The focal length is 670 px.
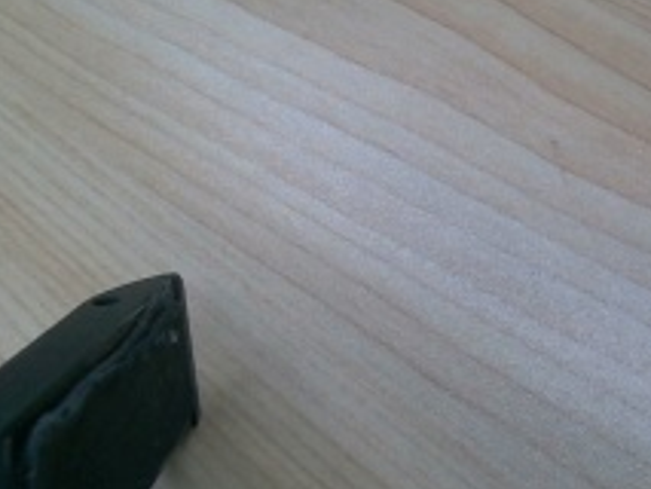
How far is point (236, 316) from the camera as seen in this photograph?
109 mm

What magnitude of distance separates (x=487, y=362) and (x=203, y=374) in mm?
43

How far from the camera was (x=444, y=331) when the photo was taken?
0.335 ft

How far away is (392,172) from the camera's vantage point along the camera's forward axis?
0.385 ft

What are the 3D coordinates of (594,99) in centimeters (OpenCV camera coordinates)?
(5.1, -2.8, 11.9)

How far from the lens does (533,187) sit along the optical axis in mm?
112

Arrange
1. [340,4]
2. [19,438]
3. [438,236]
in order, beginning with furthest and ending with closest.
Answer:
[340,4] > [438,236] > [19,438]

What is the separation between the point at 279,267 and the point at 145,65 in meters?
0.054

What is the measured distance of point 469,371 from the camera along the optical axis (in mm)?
99

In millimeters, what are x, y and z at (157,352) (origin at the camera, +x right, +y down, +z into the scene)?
(-19, 12, 80)

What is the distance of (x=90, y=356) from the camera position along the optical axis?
0.228 ft

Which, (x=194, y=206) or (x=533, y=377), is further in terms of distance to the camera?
(x=194, y=206)

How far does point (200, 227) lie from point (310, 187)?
0.020 m

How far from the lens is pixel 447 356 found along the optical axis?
10.0cm

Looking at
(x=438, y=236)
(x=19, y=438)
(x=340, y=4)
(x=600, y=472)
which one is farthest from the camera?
(x=340, y=4)

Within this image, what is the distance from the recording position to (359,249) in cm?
11.1

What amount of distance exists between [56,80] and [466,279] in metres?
0.089

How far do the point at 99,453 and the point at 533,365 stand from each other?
61 millimetres

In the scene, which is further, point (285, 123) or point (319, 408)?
point (285, 123)

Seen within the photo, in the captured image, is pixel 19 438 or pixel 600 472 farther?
pixel 600 472

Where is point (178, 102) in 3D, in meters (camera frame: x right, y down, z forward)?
(-0.027, -0.027, 0.131)

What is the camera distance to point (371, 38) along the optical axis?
13.3 cm

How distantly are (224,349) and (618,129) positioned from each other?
7.9 cm
